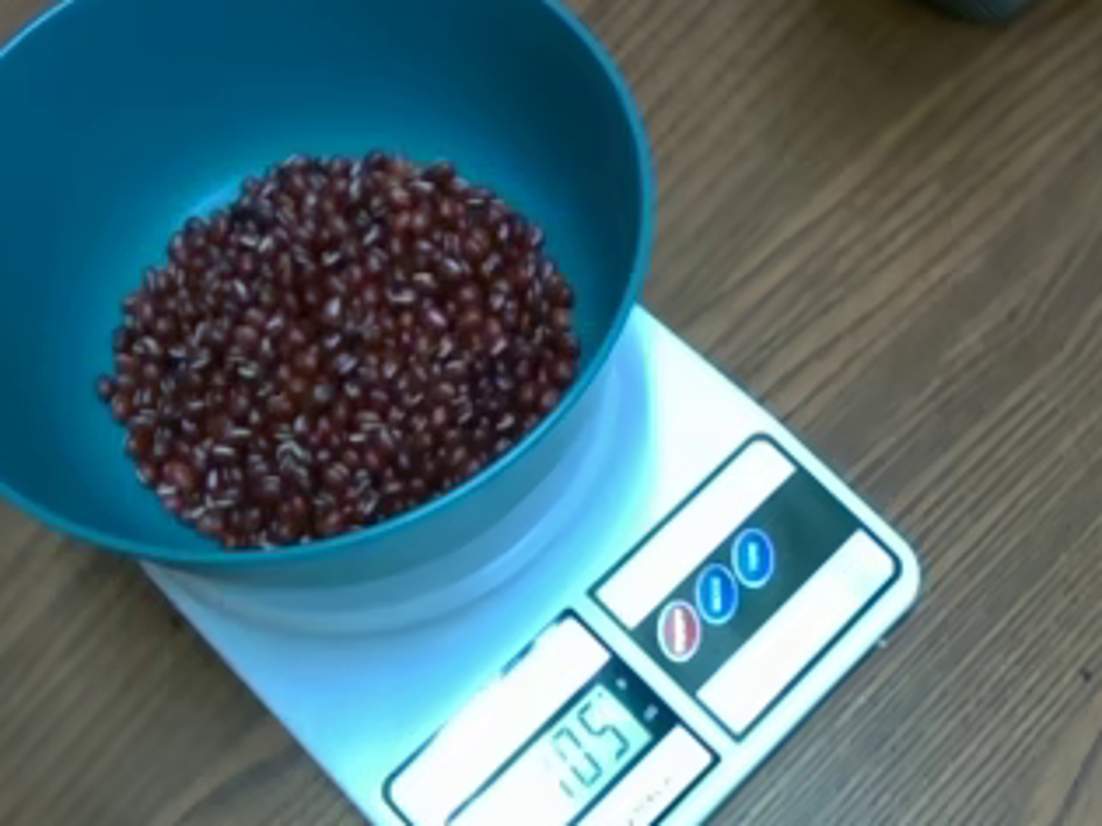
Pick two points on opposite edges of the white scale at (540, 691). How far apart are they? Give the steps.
True size ~ 15.0 cm
Edges: (340, 784), (736, 388)
Size in pixels = sqrt((736 - 340)**2 + (784 - 388)**2) = 560 px
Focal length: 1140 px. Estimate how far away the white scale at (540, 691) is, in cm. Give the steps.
Distance = focal length * true size / size in pixels = 1140 * 15.0 / 560 = 30.5 cm
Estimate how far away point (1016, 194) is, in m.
0.37
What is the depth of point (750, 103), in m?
0.38
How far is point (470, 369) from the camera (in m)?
0.29
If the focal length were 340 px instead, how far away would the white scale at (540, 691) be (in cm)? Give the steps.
Distance = focal length * true size / size in pixels = 340 * 15.0 / 560 = 9.1 cm
